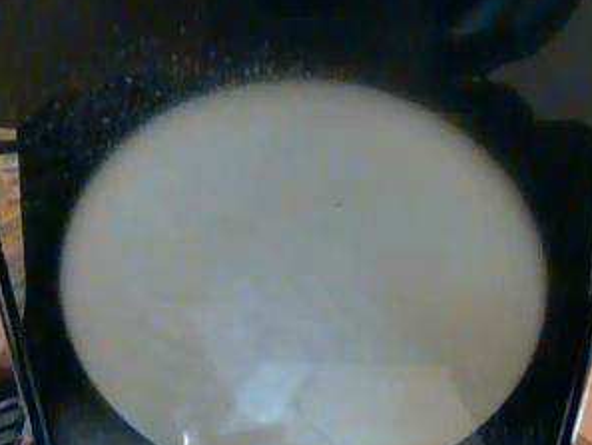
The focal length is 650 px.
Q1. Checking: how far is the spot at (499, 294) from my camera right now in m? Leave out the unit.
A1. 0.073

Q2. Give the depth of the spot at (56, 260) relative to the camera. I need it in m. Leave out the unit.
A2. 0.074

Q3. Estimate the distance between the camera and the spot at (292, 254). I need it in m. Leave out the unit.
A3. 0.072

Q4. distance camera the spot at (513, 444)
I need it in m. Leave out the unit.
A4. 0.082

